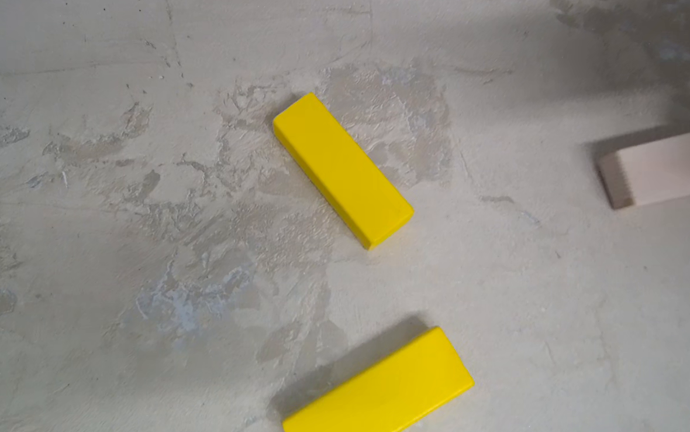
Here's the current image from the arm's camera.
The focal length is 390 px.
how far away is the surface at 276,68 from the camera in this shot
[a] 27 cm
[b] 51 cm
a
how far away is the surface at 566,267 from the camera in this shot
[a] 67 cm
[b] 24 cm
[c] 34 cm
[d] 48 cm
b
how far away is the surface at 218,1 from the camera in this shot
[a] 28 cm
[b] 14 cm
a
